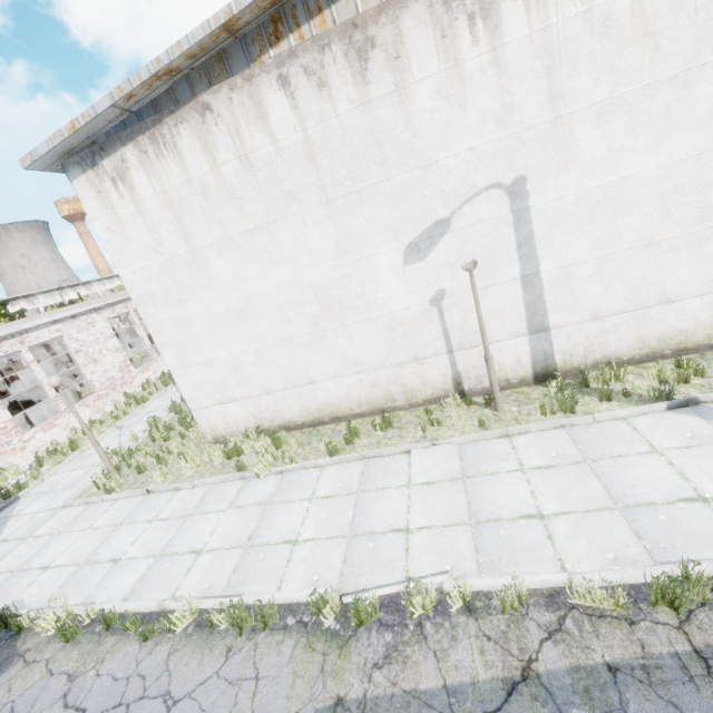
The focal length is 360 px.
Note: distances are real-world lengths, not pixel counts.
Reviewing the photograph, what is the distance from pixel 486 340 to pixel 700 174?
15.5ft

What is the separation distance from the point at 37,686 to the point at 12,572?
415cm

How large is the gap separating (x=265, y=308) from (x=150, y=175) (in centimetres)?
380

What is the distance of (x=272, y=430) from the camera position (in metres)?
10.2

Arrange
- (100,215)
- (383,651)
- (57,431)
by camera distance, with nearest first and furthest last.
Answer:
(383,651), (100,215), (57,431)

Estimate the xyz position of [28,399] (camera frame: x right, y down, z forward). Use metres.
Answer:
(-22.59, 2.95, 24.55)

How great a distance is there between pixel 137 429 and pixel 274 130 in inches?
494

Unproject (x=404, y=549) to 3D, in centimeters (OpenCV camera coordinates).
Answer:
(73, 293, 540)

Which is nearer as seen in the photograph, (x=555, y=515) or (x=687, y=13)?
(x=555, y=515)

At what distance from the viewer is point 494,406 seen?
8.16m

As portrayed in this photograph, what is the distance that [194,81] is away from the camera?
7156mm

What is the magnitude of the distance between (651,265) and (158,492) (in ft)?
40.7

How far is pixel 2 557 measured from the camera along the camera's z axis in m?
8.67

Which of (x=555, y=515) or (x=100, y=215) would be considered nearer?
(x=555, y=515)

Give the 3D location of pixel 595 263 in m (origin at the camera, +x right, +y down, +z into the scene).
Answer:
(4.88, -1.90, 7.27)

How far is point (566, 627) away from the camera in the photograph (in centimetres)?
388

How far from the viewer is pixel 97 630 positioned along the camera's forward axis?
19.0 feet

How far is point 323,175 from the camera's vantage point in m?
7.44

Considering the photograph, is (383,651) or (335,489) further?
(335,489)

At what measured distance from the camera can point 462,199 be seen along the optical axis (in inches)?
284

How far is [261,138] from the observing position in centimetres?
736

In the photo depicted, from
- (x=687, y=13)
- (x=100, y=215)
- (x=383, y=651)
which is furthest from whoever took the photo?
(x=100, y=215)

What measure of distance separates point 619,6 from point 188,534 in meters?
12.2
